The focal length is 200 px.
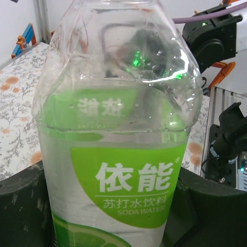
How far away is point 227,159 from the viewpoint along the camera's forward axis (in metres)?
0.536

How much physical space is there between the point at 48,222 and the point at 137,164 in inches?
2.09

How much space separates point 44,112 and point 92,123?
0.61 inches

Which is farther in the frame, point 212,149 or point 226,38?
point 212,149

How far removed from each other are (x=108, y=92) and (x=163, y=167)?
30 mm

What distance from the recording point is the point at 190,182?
8.0 centimetres

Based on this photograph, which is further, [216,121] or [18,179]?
[216,121]

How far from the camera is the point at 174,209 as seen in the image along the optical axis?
0.079 m

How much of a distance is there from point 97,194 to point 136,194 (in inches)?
0.52

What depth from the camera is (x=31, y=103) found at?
1.910 ft

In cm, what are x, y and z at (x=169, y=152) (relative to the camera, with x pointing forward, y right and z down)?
(6.4, 1.4, 0.9)

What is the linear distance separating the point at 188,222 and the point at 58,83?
6.2 cm

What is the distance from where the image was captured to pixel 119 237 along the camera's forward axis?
7.7 cm

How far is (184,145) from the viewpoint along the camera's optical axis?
68 mm

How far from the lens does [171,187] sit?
0.241 ft

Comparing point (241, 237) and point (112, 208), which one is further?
point (112, 208)

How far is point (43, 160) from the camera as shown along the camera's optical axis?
2.78 inches

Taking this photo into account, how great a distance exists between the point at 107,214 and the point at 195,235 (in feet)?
0.097

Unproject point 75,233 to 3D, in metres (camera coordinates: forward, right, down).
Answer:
(0.076, -0.018, 0.042)

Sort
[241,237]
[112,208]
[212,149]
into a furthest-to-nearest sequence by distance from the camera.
[212,149], [112,208], [241,237]

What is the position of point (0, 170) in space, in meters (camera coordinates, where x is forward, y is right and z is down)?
(0.432, -0.278, 0.107)

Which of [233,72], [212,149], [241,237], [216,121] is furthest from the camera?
[233,72]

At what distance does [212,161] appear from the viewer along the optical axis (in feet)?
1.758
